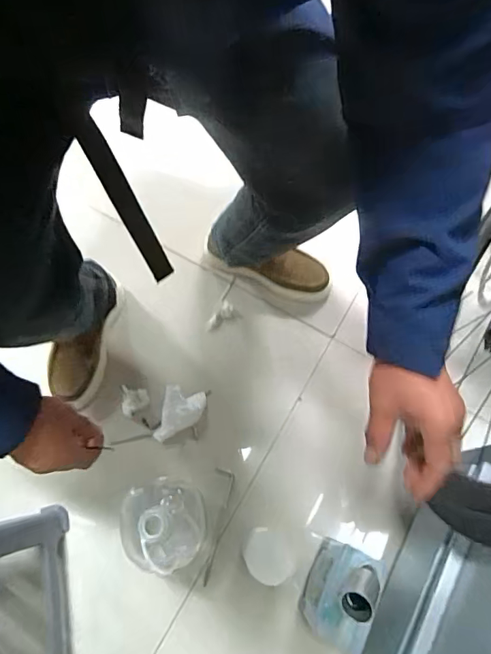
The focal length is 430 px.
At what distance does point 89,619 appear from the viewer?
0.70m

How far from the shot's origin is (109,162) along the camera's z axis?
50.2cm

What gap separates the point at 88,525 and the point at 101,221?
583mm

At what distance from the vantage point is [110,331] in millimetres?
875

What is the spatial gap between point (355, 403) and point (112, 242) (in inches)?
23.55

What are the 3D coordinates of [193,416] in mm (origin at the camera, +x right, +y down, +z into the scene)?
(-96, 162, 798)

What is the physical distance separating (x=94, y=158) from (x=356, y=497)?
0.72 meters

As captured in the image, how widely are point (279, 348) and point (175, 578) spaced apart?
17.41 inches

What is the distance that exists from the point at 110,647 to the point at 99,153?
729 millimetres

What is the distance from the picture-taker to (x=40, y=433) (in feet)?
1.52

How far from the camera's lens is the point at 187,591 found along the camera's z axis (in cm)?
72.4

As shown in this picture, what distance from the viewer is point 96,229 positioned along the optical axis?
888 mm

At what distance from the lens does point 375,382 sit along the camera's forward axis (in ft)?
1.41

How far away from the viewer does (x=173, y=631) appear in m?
0.72

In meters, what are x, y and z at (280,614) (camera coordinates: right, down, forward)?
(0.056, 0.471, 0.733)

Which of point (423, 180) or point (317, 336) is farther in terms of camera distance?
point (317, 336)

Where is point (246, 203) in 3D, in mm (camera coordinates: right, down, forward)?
(0, -184, 637)

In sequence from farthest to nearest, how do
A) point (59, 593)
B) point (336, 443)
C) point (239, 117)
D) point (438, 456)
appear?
point (336, 443), point (59, 593), point (239, 117), point (438, 456)

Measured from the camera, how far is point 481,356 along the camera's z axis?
761mm

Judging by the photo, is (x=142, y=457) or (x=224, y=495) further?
(x=142, y=457)

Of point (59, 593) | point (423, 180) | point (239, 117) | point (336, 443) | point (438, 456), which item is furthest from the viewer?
point (336, 443)

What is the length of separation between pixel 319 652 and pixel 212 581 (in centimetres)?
19.1

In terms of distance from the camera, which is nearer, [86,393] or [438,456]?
[438,456]
